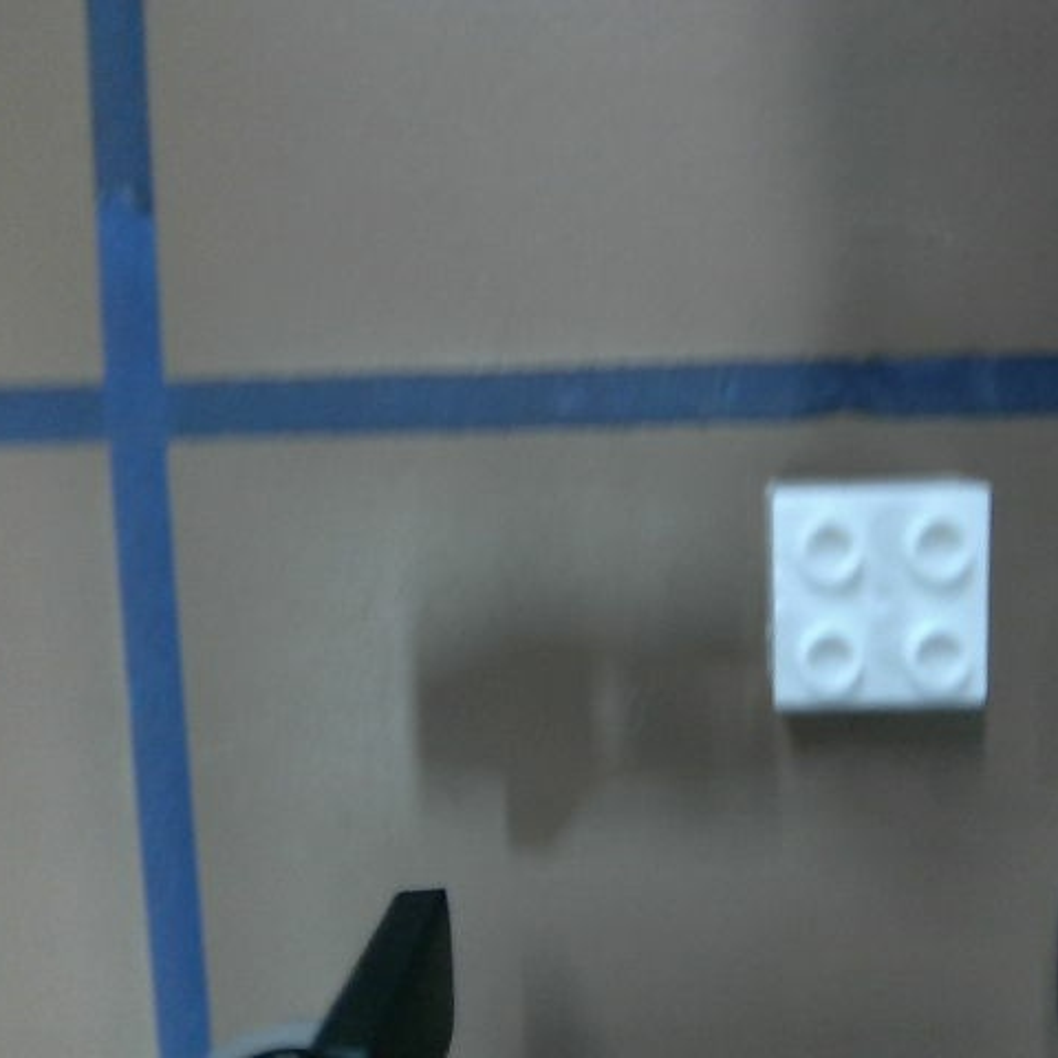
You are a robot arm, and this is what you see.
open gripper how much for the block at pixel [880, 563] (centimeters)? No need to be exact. ~3 centimeters
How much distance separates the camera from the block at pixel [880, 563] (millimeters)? ~153 millimeters
